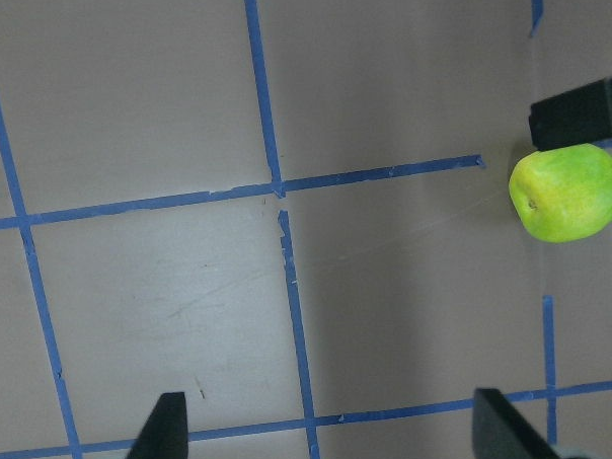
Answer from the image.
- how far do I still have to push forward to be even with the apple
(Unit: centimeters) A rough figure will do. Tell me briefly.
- I'd say 22 centimeters.
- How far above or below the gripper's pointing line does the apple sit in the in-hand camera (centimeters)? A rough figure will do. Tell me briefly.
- 7 centimeters up.
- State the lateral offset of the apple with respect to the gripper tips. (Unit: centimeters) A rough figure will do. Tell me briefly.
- It's 20 centimeters right.
